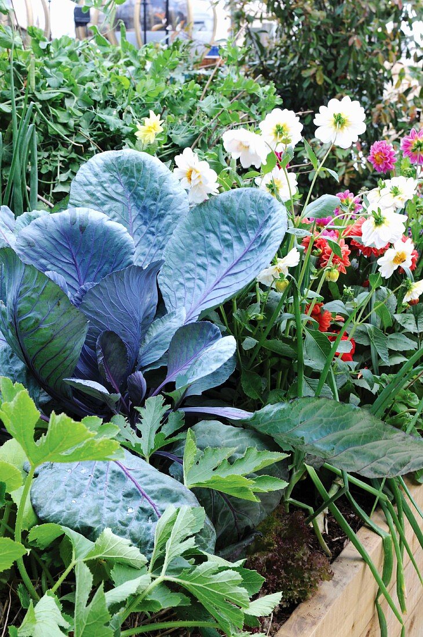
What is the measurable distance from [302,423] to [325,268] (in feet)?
1.08

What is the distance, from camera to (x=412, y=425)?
930 millimetres

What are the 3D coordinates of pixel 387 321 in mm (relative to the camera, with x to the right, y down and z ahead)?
(311, 5, 1020)

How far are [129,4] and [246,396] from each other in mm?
4707

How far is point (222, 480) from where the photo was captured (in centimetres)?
56

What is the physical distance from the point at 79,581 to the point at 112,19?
1.53m

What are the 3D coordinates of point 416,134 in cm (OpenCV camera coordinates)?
(46, -41, 128)

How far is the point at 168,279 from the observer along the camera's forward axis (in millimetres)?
836

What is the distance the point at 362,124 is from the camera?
87cm

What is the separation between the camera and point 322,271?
3.32ft

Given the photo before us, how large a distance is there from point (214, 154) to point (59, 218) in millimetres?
411

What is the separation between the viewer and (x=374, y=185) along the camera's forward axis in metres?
2.96

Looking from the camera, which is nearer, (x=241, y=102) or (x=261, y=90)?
(x=241, y=102)

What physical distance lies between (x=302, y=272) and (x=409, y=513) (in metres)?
0.41

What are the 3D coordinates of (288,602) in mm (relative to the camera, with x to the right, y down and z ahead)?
(100, 366, 741)

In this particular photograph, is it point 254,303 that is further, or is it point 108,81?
point 108,81

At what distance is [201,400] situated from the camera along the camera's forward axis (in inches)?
33.8

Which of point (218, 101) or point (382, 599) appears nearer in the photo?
point (382, 599)

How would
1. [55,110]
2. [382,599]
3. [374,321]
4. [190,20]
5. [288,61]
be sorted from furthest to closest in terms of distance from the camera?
[190,20]
[288,61]
[55,110]
[374,321]
[382,599]

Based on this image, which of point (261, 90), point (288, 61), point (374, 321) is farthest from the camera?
point (288, 61)

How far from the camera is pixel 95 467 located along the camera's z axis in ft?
2.04

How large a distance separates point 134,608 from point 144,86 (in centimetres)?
133

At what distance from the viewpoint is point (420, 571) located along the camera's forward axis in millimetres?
1100
